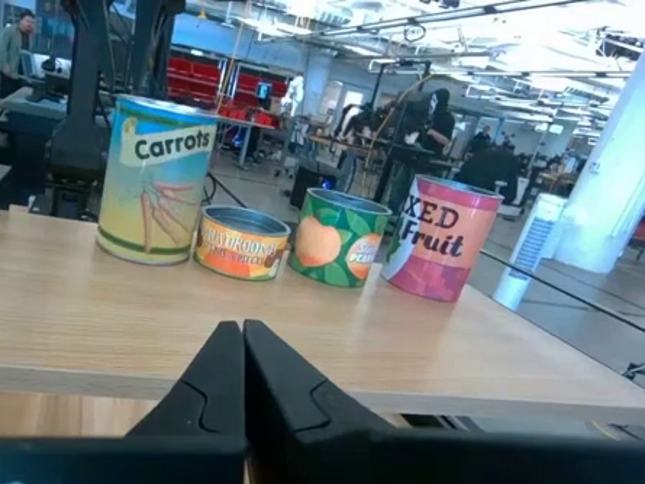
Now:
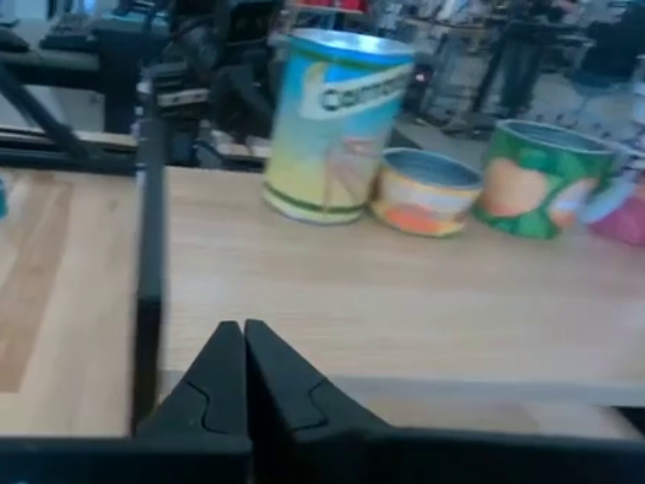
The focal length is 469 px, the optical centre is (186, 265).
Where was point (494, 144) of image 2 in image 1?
[305, 206]
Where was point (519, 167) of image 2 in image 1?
[320, 224]
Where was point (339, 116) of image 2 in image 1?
[150, 164]
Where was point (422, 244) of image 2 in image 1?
[234, 283]
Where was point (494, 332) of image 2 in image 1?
hidden
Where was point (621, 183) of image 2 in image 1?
[405, 244]
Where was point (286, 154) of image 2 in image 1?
[112, 198]
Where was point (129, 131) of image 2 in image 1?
[27, 202]
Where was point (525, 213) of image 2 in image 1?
[328, 263]
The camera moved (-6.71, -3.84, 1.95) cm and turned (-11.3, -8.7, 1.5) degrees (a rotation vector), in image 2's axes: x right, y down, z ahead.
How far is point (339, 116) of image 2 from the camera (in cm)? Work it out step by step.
In image 1: (150, 164)
Lens distortion: small
Corrected for the turn = (150, 164) rotated by (11.3, 8.7, -1.5) degrees = (217, 62)
Disparity in x = 217 - 339 = -122 px
Pixels from centre = 217 - 186 = 31 px
Depth = (focal length * move right - pixels from centre * move ahead) / disparity = (469 * (-6.71) - 31 * 1.95) / (-122) = (-3146.99 - 60.45) / (-122) = -3207.44 / (-122) = 26.3 cm
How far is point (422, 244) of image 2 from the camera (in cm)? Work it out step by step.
In image 1: (234, 283)
Lens distortion: small
Corrected for the turn = (234, 283) rotated by (11.3, 8.7, -1.5) degrees = (308, 187)
Disparity in x = 308 - 422 = -114 px
Pixels from centre = 308 - 186 = 122 px
Depth = (focal length * move right - pixels from centre * move ahead) / disparity = (469 * (-6.71) - 122 * 1.95) / (-114) = (-3146.99 - 237.9) / (-114) = -3384.89 / (-114) = 29.7 cm
